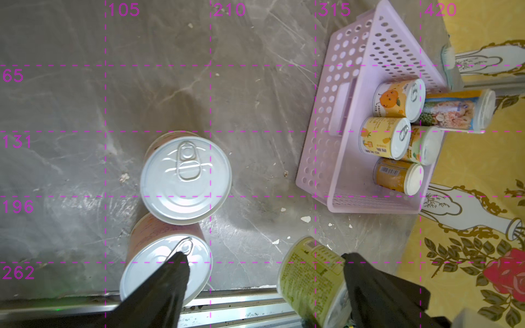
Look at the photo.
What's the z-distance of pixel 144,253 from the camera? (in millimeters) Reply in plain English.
Seen from the camera, pixel 144,253 lies at a depth of 153 millimeters.

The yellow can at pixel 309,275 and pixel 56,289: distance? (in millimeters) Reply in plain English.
In the real scene, the yellow can at pixel 309,275 and pixel 56,289 are separated by 245 millimeters, point to point.

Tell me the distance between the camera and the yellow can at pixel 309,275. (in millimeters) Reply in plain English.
From the viewpoint of this photo, the yellow can at pixel 309,275 is 189 millimeters away.

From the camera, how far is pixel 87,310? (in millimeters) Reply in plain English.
The photo places pixel 87,310 at a depth of 185 millimeters.

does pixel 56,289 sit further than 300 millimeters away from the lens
no

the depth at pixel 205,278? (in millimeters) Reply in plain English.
The camera sees pixel 205,278 at a depth of 186 millimeters.

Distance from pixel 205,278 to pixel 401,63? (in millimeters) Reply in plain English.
In the real scene, pixel 401,63 and pixel 205,278 are separated by 427 millimeters, point to point.

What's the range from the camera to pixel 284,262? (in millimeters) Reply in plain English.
Pixel 284,262 has a depth from the camera of 209 millimeters.

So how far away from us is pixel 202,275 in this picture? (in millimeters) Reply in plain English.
The camera's distance to pixel 202,275 comes out to 185 millimeters.

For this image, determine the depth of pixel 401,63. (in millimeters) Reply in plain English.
From the lens, pixel 401,63 is about 322 millimeters away.

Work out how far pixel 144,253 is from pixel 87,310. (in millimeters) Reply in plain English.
The segment joining pixel 144,253 and pixel 87,310 has a length of 110 millimeters.

